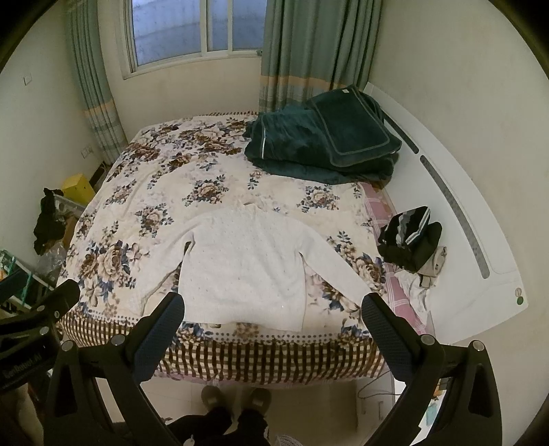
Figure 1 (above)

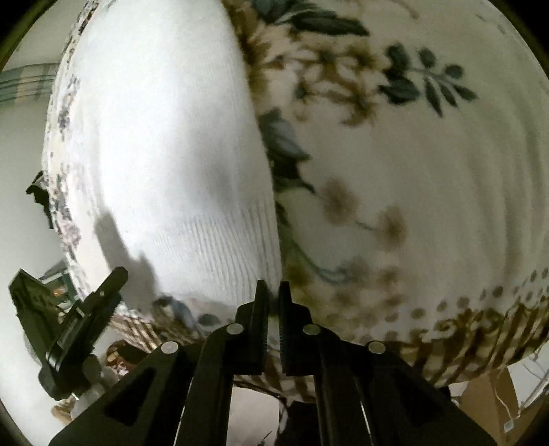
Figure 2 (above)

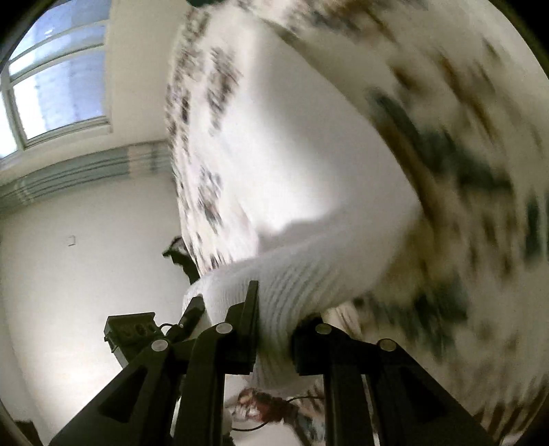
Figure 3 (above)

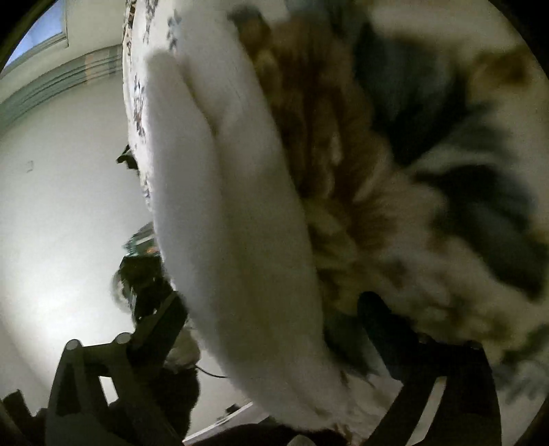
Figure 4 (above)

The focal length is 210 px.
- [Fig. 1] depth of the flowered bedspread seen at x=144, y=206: 0.932 m.
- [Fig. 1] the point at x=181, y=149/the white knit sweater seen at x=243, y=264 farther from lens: The point at x=181, y=149.
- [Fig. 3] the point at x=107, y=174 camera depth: 1.565 m.
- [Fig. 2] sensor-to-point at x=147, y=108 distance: 0.090 m.
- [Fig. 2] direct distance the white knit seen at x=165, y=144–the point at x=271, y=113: 0.061 m.
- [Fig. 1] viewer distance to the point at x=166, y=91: 1.451 m.
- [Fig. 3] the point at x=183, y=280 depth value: 1.711 m.
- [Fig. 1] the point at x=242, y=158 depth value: 1.178 m.
